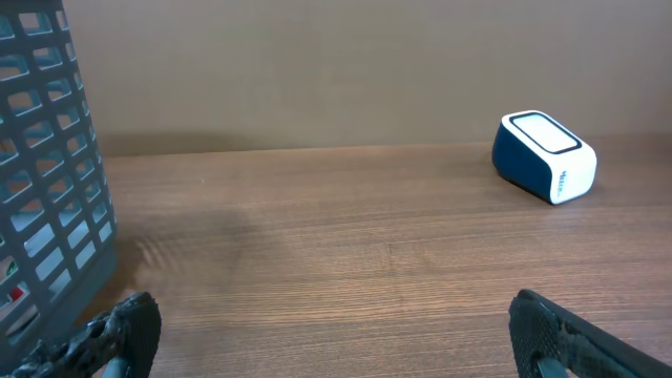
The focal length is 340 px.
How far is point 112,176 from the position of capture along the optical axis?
1.748 feet

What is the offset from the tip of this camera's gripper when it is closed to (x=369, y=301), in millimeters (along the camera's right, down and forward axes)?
(30, 68, 214)

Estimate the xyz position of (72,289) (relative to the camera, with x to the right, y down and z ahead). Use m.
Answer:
(-0.217, 0.082, 0.276)

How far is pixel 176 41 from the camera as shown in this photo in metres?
0.52

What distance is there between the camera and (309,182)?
507 mm

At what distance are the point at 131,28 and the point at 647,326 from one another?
709 millimetres

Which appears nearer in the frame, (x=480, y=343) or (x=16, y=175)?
(x=16, y=175)

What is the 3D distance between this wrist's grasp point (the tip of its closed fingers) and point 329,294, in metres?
0.23

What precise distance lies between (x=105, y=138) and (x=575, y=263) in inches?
28.36

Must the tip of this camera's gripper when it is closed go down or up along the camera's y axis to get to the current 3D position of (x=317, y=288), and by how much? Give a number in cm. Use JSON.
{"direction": "down", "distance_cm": 6.0}

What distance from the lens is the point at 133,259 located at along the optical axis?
36.3cm

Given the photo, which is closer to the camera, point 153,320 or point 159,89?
point 153,320

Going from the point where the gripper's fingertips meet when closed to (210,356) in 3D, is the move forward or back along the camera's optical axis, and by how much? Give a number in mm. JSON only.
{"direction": "forward", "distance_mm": 169}

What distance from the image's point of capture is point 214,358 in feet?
0.86

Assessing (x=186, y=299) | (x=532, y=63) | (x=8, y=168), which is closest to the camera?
(x=8, y=168)

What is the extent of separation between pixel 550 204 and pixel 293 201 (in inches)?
13.31

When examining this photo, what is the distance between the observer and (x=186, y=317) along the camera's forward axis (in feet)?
0.98

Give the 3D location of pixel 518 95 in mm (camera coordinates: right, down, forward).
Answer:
(316, -166, 592)

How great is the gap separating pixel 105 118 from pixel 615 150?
87.7 cm

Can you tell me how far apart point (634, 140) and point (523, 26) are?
312 millimetres

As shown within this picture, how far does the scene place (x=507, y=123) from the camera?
46.6 centimetres

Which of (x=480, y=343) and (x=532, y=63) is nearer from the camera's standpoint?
(x=480, y=343)

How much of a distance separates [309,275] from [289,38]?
1.230 feet

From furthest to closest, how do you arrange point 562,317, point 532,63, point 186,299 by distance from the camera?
point 532,63
point 186,299
point 562,317

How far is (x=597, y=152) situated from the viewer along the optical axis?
573 mm

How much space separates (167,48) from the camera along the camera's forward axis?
1.728ft

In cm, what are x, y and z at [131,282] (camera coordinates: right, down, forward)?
(-20.3, 9.2, 33.4)
